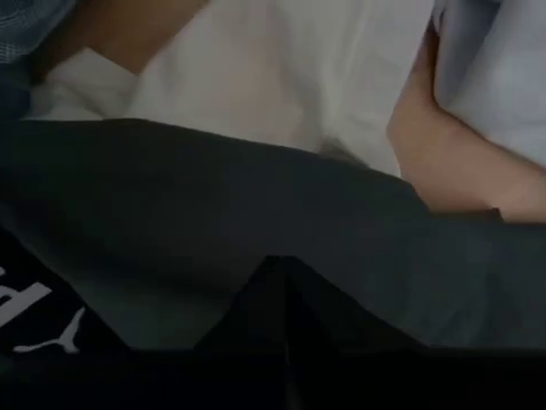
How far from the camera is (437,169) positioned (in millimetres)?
170

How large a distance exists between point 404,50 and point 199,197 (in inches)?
3.87

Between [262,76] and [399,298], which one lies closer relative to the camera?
[262,76]

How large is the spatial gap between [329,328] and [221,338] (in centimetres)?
1.9

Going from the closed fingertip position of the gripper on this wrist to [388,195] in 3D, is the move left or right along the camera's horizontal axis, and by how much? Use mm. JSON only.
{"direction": "right", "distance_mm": 49}

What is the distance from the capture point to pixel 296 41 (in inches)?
5.62

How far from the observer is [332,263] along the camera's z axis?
0.169 meters

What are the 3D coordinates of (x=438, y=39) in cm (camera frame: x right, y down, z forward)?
(6.5, -6.5, 14.9)

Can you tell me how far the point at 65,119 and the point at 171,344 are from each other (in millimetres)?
102

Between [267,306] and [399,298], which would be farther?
[399,298]

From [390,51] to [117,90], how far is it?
11.2cm

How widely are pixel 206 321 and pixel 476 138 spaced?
5.39 inches

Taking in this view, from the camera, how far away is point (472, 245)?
0.609 feet

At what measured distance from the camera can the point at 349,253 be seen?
171mm

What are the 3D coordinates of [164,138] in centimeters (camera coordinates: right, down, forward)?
(-4.2, -2.6, 14.1)

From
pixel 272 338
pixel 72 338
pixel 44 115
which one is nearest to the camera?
pixel 272 338

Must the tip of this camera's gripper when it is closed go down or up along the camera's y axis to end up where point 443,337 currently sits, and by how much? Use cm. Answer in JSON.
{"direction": "down", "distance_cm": 4.9}

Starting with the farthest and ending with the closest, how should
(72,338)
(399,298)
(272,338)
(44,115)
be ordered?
(399,298), (44,115), (72,338), (272,338)

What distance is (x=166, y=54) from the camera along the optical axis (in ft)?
0.476

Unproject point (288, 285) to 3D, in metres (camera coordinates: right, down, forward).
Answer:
(0.003, 0.018, 0.084)

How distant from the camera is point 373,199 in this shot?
6.64 inches

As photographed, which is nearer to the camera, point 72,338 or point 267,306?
point 267,306

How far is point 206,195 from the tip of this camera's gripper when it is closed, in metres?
0.049

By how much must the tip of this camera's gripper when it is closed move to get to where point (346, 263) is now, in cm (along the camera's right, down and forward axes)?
(3.0, 0.7, 6.2)

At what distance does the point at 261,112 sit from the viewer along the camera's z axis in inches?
6.23

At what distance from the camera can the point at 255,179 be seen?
149mm

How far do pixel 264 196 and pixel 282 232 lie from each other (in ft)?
0.057
